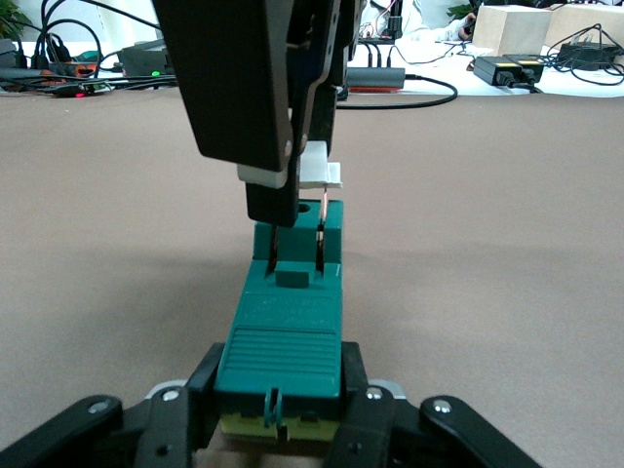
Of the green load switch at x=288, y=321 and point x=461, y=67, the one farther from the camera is point x=461, y=67.
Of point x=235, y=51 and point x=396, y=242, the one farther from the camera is point x=396, y=242.
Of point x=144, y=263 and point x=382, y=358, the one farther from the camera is point x=144, y=263.
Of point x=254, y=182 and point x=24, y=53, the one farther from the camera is point x=24, y=53.
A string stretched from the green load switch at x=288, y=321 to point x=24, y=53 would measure 92 cm.
